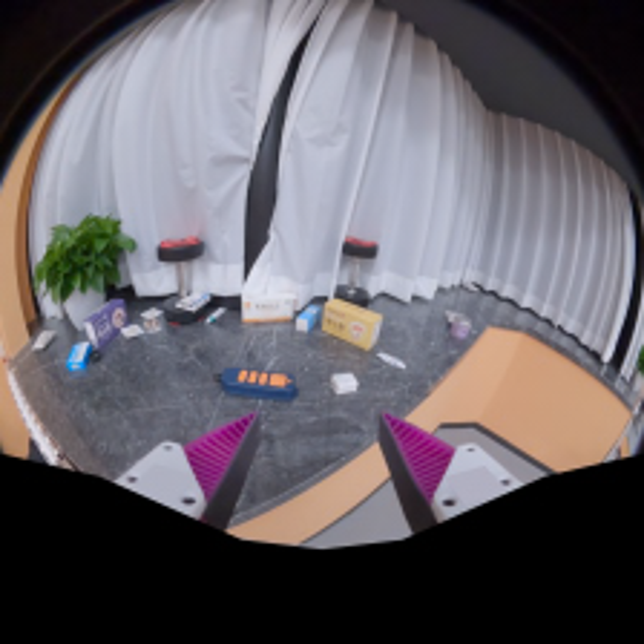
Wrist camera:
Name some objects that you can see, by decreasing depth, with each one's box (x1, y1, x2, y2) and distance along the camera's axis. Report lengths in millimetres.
1. red and black stool: [334, 236, 380, 308]; 905 mm
2. small purple jar: [451, 316, 472, 339]; 886 mm
3. small white box: [242, 293, 296, 322]; 843 mm
4. blue and white box: [296, 305, 322, 334]; 819 mm
5. small white box: [175, 293, 213, 313]; 747 mm
6. yellow box: [322, 299, 382, 351]; 745 mm
7. red and black stool: [158, 236, 204, 325]; 664 mm
8. small white box: [121, 325, 144, 339]; 654 mm
9. small white box: [331, 374, 359, 394]; 583 mm
10. dark blue power strip: [218, 368, 299, 402]; 530 mm

